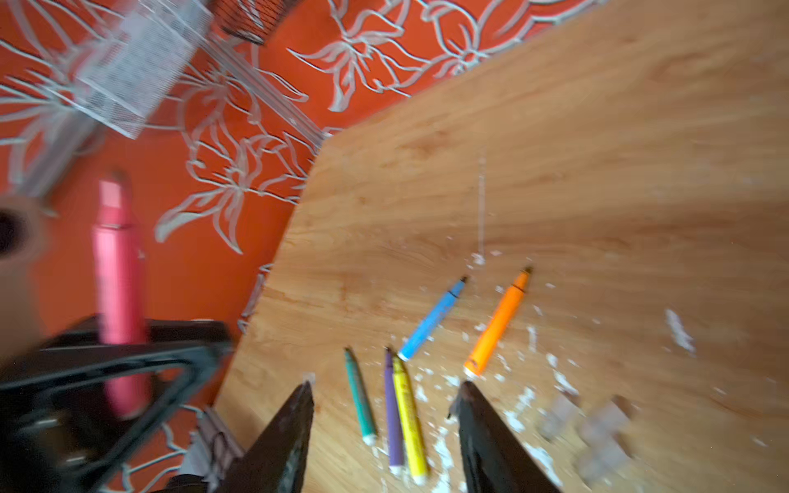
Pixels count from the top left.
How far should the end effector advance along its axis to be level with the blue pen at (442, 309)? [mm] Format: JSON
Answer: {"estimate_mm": 201}
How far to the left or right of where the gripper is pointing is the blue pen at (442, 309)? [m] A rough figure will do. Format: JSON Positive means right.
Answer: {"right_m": 0.07}
